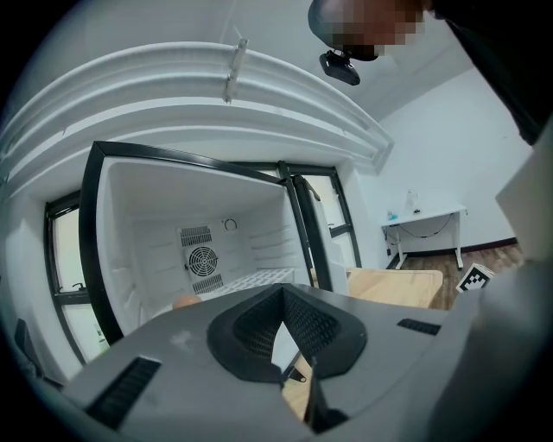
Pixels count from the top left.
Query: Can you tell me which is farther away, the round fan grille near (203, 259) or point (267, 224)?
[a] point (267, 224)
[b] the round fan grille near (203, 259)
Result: a
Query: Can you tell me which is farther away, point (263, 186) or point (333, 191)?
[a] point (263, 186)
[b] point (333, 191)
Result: b
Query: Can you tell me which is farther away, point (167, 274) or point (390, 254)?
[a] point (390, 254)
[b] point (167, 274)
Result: a
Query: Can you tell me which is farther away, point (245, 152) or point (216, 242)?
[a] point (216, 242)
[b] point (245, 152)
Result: b
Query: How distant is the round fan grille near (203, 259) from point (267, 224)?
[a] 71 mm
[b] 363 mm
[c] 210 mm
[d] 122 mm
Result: c
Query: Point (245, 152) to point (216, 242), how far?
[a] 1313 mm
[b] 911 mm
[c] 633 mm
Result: b
